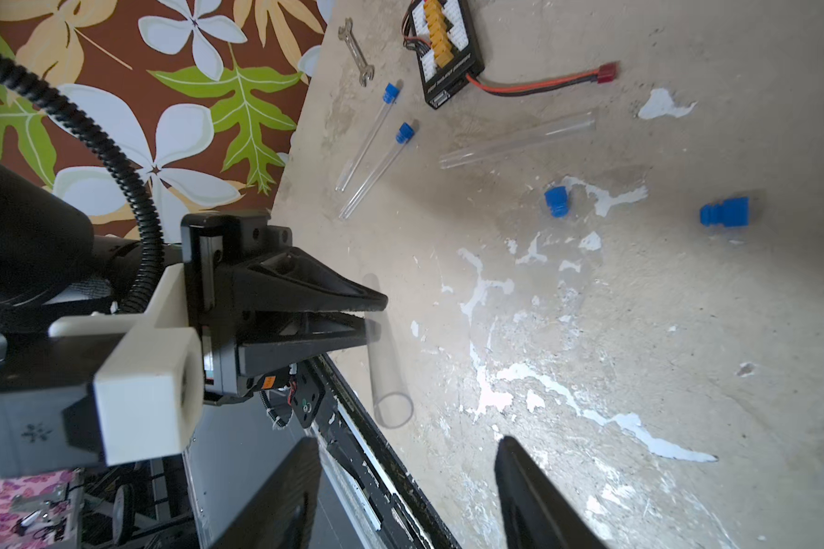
Q: fingertips to the connector board at pixel (439, 20) under 86 centimetres?
A: yes
